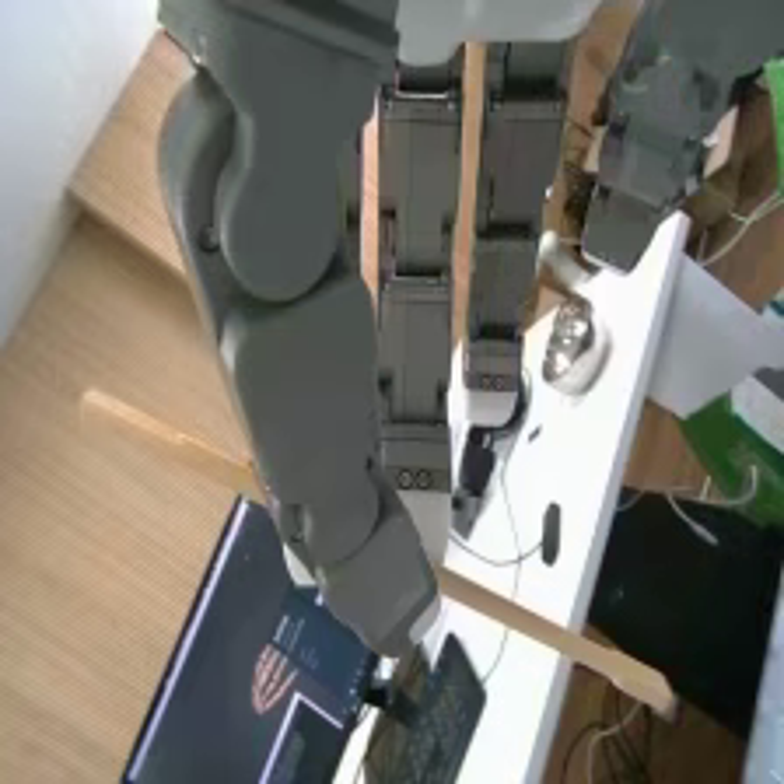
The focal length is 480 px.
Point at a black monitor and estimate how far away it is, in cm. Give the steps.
Location: (264, 684)
Edges: (179, 638), (354, 711)
Size in the image = √((354 - 179)² + (711 - 638)²) = 190 px
Real size ≈ 31.8 cm
Distance from the camera = focal length · real size / size in the image = 480 · 31.8 / 190 = 80.3 cm
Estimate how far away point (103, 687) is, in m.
2.228
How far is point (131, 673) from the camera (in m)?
2.257
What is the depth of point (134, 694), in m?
2.247
